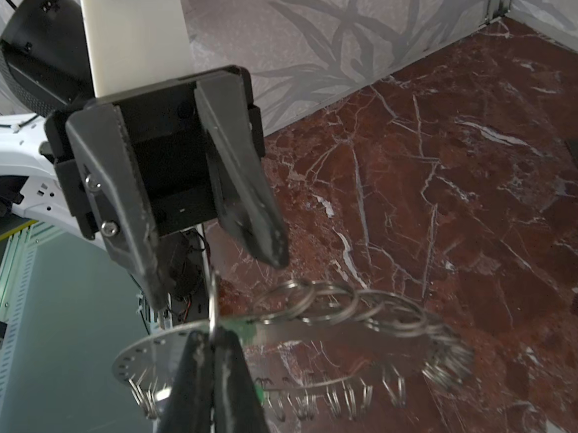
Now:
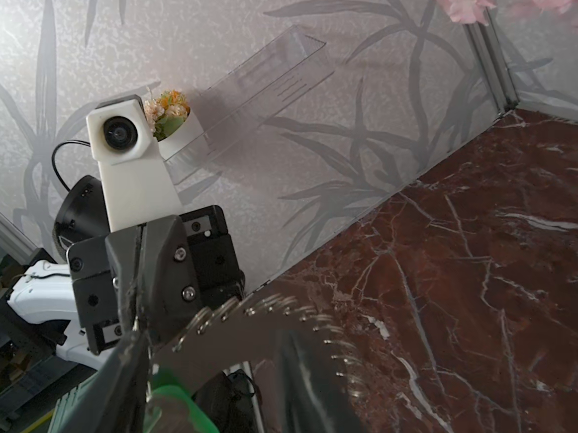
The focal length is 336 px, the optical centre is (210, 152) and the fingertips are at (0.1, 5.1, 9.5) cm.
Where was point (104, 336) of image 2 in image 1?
[98, 227]
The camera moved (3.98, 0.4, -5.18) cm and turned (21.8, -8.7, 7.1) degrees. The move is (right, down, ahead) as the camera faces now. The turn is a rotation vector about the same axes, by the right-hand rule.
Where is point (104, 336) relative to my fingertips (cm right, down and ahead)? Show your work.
Match in image 1: (98, 227)
Lens distortion: small, but non-square pixels can throw off triangulation
Depth ≈ 20.9 cm
Right of the camera ≈ -6.5 cm
Down from the camera ≈ 10.7 cm
Offset = (right, down, depth) - fingertips = (-6.5, 10.7, 20.9) - (0.1, 5.1, 9.5) = (-6.6, 5.6, 11.4) cm
Between the fingers? no
